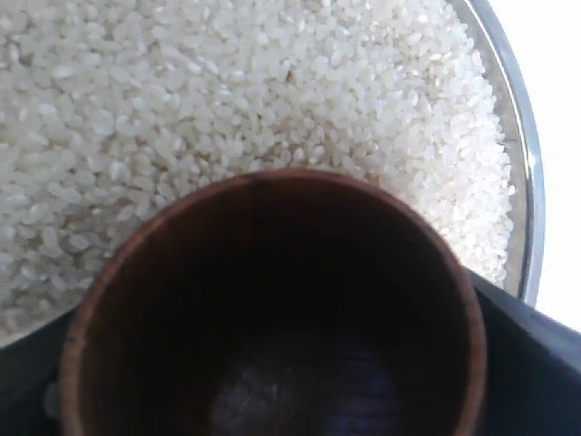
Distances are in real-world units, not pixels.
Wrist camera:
Distance, pixel (x=117, y=102) to pixel (x=579, y=361)? 105 mm.
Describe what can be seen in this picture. A dark brown, round cup-like object fills the lower part of the view, with dark parts on either side of it. Behind it are many small white grains that look like rice, in a round container with a shiny metal rim. The area beyond the rim is plain and bright white.
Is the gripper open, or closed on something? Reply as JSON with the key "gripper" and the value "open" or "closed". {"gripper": "closed"}
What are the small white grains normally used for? They look like rice, which is normally cooked and eaten.
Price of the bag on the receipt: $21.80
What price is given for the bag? $21.80
Relative to the camera, is the rice near (x=228, y=91) farther off than pixel (x=389, y=64)? (Y/N) N.
